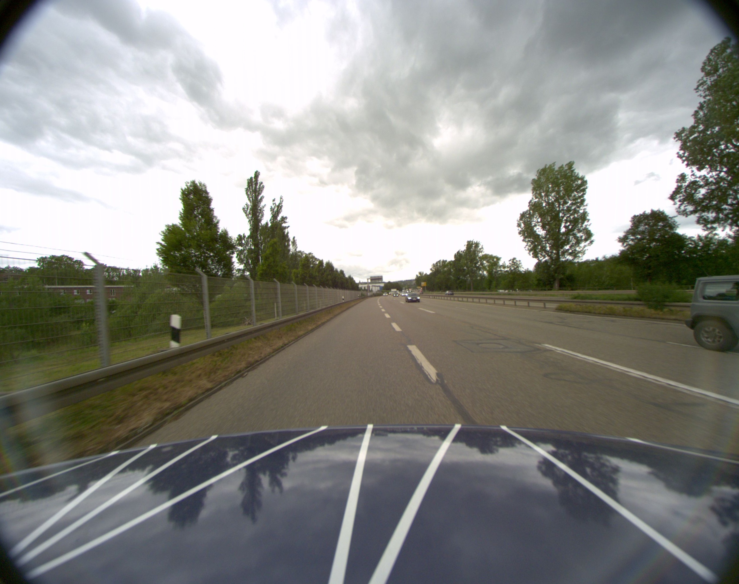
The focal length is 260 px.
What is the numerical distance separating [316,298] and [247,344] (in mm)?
12314

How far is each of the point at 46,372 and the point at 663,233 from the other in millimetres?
54905

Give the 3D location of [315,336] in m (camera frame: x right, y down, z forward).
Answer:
(-2.24, 1.70, 10.55)

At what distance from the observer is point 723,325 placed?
5.76m

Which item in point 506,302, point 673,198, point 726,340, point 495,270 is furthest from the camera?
point 495,270

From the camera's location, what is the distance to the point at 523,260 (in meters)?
67.8

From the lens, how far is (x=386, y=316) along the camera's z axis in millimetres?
16352

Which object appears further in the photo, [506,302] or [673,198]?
[673,198]

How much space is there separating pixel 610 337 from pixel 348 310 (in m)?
19.8

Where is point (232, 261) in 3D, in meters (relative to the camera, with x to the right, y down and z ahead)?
(-6.50, -1.57, 12.15)

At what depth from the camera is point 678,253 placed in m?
31.1

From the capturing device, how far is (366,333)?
10928mm

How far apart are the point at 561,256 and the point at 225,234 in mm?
56604

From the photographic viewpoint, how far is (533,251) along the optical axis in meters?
50.6

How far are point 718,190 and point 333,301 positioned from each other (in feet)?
123

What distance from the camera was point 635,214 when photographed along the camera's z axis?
33509mm

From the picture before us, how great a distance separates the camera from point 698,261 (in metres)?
31.8

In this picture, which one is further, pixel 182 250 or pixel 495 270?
pixel 495 270

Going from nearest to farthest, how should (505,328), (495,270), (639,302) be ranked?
(639,302), (505,328), (495,270)

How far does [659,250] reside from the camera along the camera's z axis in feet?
100

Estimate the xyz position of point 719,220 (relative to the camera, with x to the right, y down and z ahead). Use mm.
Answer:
(35016, -7447, 26082)

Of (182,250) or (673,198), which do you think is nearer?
(182,250)

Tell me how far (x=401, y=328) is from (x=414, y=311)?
859 cm
